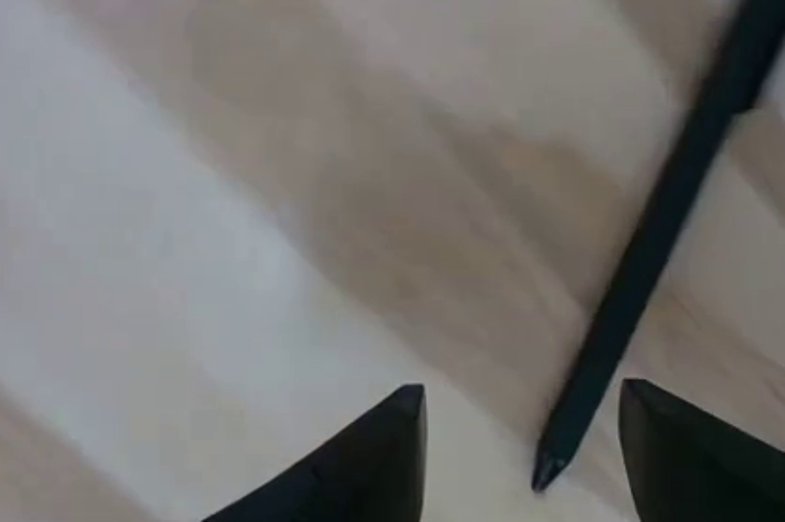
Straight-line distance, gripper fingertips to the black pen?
9.9 cm.
